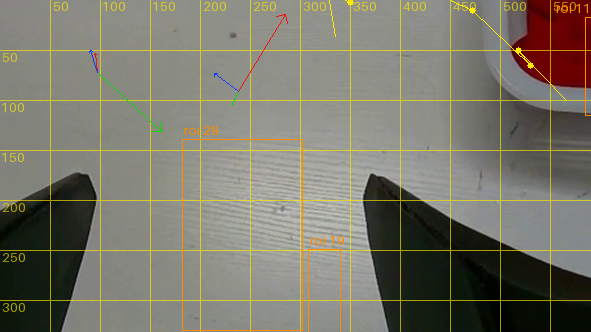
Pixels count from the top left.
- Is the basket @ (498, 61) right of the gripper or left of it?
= right
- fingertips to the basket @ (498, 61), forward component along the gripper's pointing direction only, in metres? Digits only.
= 0.127
